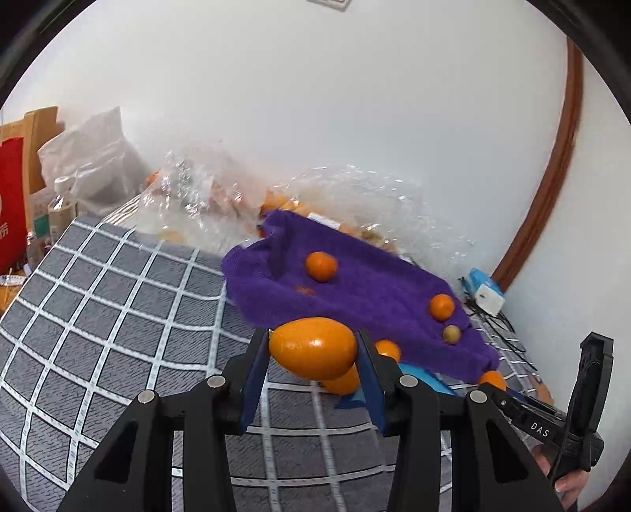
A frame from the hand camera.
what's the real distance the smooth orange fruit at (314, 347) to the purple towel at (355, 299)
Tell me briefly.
Around 21.2 cm, point to point.
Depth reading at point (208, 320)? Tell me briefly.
Roughly 19.2 cm from the viewpoint.
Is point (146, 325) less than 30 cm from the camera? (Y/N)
Y
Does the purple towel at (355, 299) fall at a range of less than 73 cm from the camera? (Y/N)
Y
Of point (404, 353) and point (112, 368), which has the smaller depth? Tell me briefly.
Point (112, 368), by the look of it.
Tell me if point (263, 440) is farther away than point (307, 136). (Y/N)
N
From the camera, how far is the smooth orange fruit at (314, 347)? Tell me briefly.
I'd estimate 10.0 cm.
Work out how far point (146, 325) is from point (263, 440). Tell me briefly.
Somewhere around 12.5 cm.
